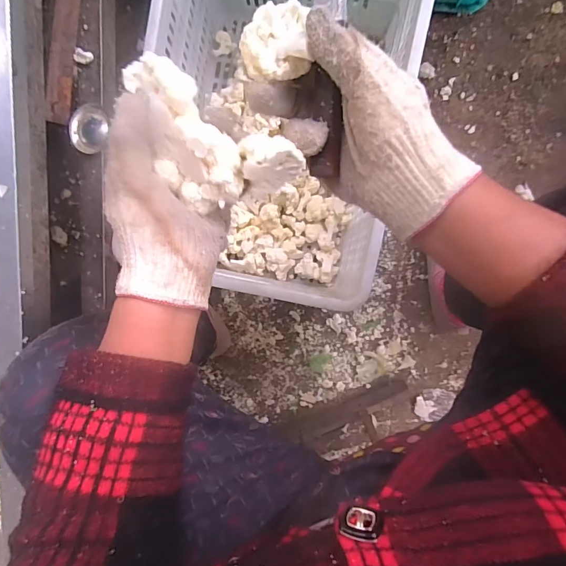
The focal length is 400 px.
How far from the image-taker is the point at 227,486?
0.354m

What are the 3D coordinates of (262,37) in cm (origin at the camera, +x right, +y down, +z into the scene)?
(-1.5, -16.5, 27.8)

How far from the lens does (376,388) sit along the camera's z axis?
782mm

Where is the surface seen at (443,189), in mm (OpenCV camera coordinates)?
(100, -58, 259)

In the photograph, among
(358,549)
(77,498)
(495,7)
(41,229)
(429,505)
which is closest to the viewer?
(358,549)

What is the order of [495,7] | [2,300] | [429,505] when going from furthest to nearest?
[495,7], [2,300], [429,505]

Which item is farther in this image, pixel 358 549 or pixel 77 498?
pixel 77 498

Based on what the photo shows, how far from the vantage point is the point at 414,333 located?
776 millimetres

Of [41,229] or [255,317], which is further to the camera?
[255,317]

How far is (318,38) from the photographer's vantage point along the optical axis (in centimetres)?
25.7

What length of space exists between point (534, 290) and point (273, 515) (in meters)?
0.281

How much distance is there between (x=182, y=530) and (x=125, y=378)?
0.157 m

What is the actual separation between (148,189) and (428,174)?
180 mm

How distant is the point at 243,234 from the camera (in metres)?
0.738

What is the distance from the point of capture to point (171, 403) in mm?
276

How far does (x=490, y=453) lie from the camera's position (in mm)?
313

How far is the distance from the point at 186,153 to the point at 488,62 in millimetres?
725

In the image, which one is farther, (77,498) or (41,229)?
(41,229)

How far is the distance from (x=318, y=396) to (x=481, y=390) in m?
0.437

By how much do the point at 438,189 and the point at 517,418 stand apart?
0.605 feet

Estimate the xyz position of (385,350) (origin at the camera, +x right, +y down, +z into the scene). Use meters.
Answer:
(0.198, 0.132, 0.776)

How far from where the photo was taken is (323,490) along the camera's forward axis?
341 millimetres

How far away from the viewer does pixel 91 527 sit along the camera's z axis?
0.237m
